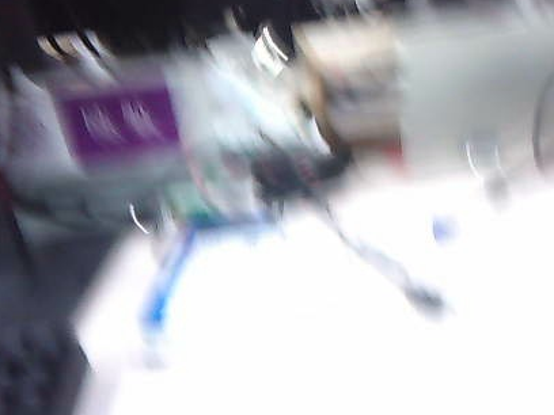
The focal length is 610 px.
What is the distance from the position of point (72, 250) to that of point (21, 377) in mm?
246

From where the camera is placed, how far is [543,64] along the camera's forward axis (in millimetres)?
634

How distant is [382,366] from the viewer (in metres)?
0.38

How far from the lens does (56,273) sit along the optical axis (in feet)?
1.84

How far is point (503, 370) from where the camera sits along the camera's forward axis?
0.36 meters

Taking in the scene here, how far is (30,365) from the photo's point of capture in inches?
14.86

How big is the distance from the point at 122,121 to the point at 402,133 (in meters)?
0.30

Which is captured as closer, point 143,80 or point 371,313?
point 371,313

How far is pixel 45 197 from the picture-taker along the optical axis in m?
0.64

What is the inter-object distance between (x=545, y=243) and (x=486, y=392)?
0.20 metres

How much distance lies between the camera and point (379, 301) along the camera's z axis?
45.4cm

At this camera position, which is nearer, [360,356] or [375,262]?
[360,356]

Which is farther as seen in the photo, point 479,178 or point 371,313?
point 479,178

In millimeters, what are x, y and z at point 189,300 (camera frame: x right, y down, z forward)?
(-65, 69, 460)

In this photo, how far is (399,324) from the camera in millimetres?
422

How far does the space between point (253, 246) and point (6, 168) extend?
231mm

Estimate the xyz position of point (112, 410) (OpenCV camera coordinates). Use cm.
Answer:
(-10.2, 12.6, 38.3)

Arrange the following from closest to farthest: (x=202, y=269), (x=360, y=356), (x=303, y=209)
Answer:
(x=360, y=356) < (x=202, y=269) < (x=303, y=209)

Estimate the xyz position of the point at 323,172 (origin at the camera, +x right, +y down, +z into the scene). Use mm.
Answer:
(50, -37, 656)

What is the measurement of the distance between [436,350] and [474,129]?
0.34 m

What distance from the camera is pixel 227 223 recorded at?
1.967 ft

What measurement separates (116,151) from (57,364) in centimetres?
30.0

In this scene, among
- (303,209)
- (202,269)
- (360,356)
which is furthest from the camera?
(303,209)
